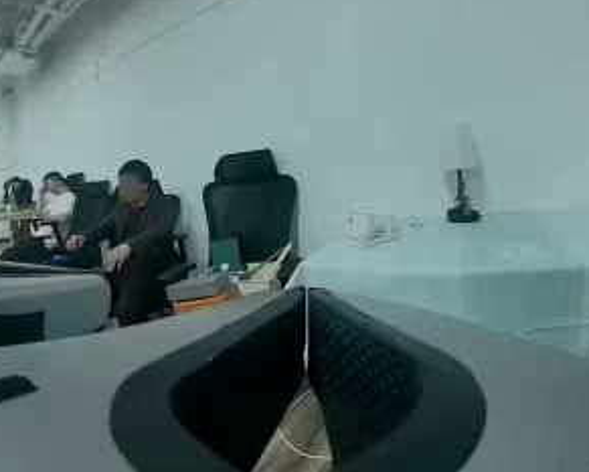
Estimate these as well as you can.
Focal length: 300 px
How far into the scene is point column 456, row 217, counting from the camera, in inches?
43.3
Of point column 284, row 223 and point column 513, row 191, which lies nearer to the camera?
point column 513, row 191
What is the range offset of the small lamp seen at column 460, row 163 behind point column 569, row 310, in inches?
16.9
